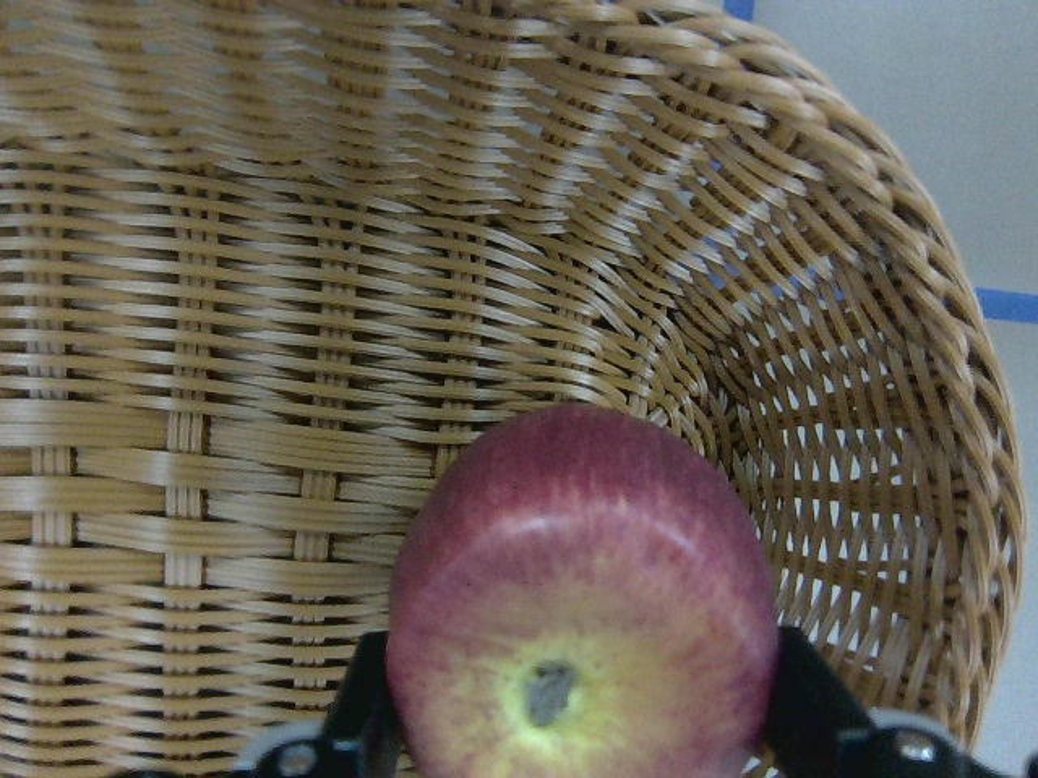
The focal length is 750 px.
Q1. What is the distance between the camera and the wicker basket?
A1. 7.6 inches

